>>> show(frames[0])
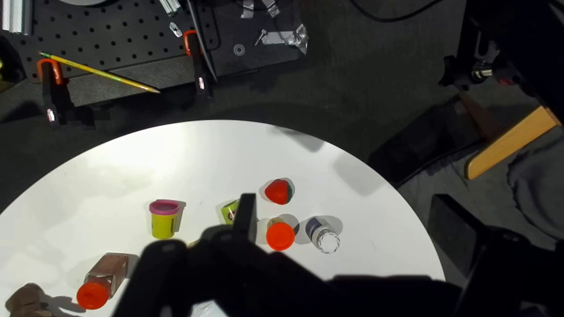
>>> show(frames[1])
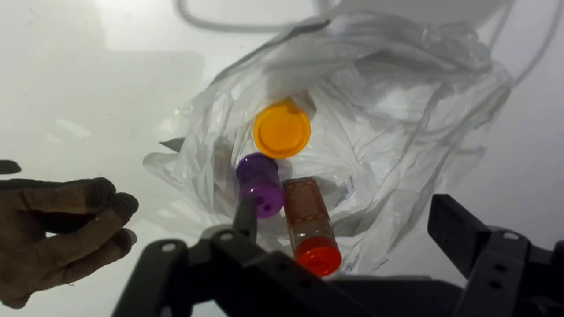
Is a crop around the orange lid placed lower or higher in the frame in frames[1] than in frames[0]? Higher
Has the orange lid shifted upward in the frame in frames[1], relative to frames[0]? Yes
